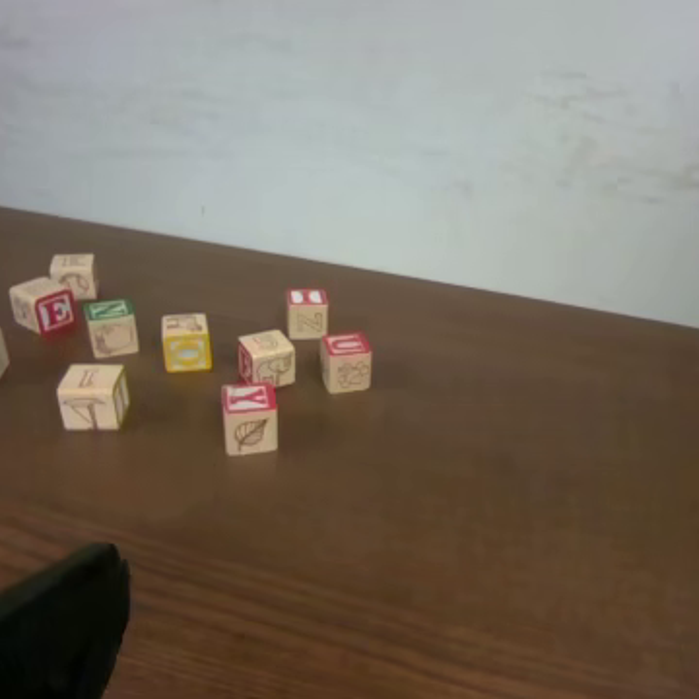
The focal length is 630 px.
> Please find the distance between the butterfly block at (247, 399) and the gripper's fingertips.
(A) 29.8 centimeters (B) 17.9 centimeters
A
> Is the gap between the fingertips and the pale-lettered block at (92, 391) smaller than 60 centimeters?
(A) Yes (B) No
A
